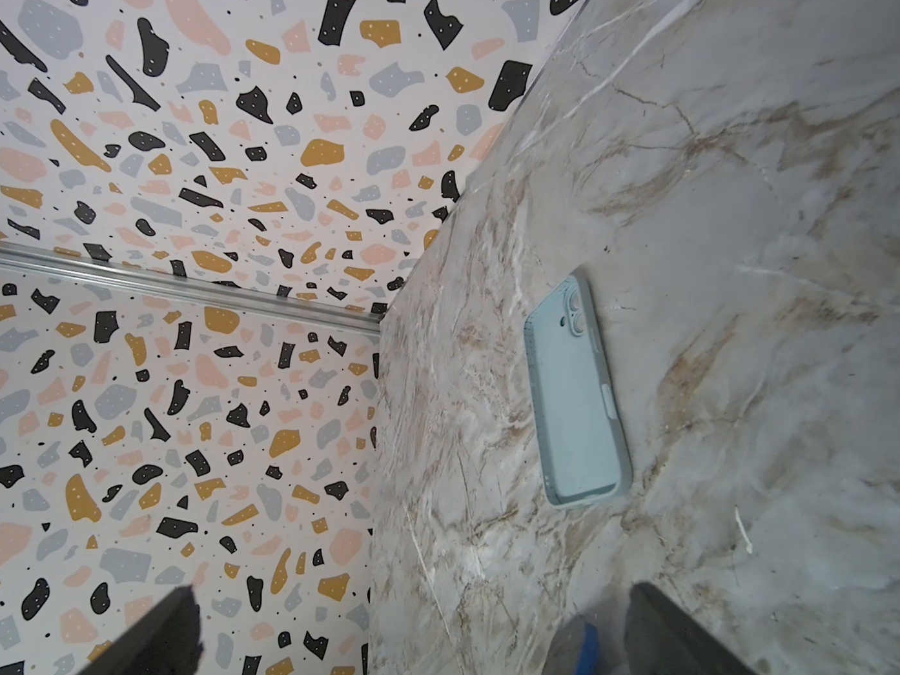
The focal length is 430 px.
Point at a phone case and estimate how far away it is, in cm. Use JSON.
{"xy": [587, 469], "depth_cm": 28.7}
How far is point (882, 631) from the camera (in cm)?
15.1
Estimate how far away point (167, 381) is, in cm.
77.3
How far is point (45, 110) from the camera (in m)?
0.515
